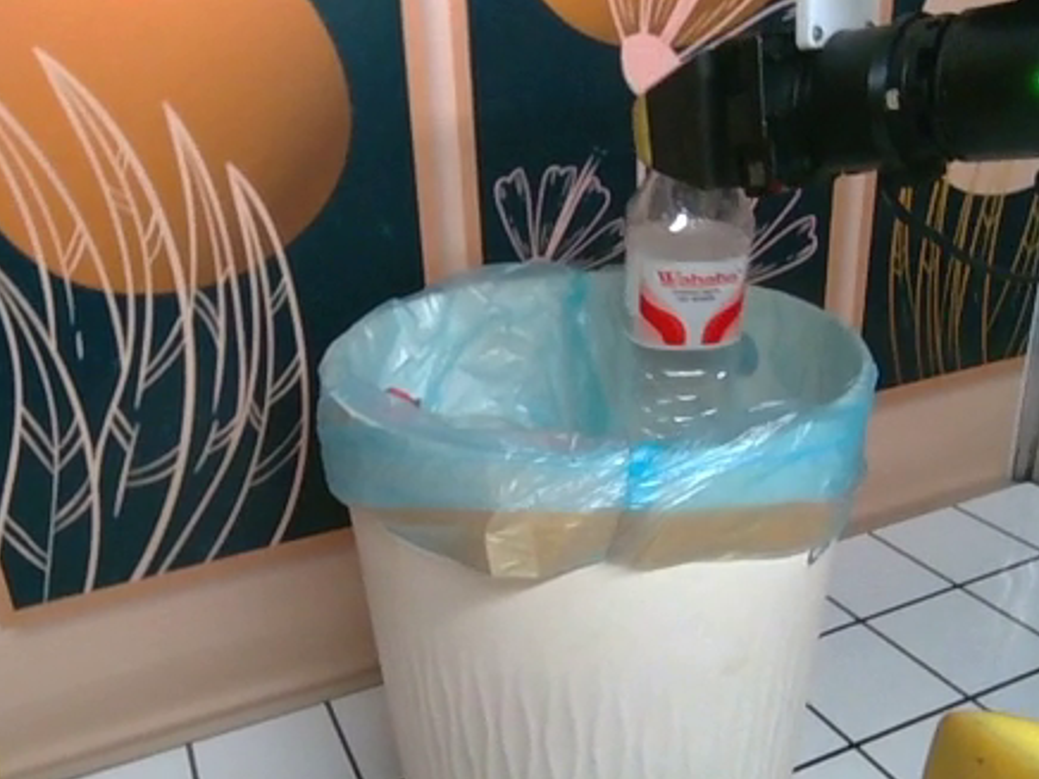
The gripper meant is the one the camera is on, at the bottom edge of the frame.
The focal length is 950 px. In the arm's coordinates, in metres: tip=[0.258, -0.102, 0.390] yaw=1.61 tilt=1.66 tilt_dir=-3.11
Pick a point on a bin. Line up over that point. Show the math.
Bin: at (604, 718)
Where the gripper would land: below the picture
Offset right in the picture ~ 0.052 m
Offset up in the picture ~ 0.253 m
Picture right, in the arm's axes = (cos(yaw), sin(yaw)) = (cos(1.61), sin(1.61)) = (-0.039, 0.999)
Picture up, in the arm's axes = (-sin(yaw), cos(yaw)) = (-0.999, -0.039)
Move = offset right * picture right + offset up * picture up = 0.052 * (-0.039, 0.999) + 0.253 * (-0.999, -0.039) = (-0.255, 0.042) m
Target = tip + move = (0.258, -0.102) + (-0.255, 0.042) = (0.003, -0.060) m
Distance to move = sqrt((-0.255)**2 + 0.042**2) = 0.258 m
Already lined up (within 0.02 m)? 0.258 >= 0.02, so no
